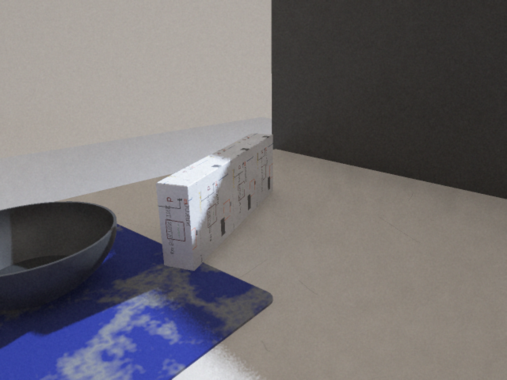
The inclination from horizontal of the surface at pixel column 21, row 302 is 46°.
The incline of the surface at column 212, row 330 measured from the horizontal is 0°.
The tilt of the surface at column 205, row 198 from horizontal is 90°.
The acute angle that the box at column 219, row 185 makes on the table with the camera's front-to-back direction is 21°.
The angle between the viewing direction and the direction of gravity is 71°.
